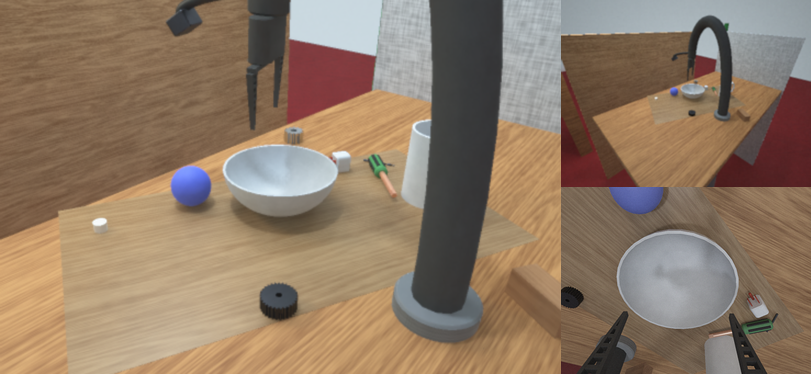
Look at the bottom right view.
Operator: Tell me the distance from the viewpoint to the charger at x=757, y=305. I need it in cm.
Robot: roughly 27.0 centimeters
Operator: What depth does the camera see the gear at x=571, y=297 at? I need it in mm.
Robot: roughly 289 millimeters
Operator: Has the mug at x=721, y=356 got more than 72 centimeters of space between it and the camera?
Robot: no
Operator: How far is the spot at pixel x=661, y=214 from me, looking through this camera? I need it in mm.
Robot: roughly 219 millimeters
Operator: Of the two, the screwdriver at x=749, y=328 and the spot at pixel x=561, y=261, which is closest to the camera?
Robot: the spot at pixel x=561, y=261
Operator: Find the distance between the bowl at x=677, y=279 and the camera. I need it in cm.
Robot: roughly 27.3 centimeters
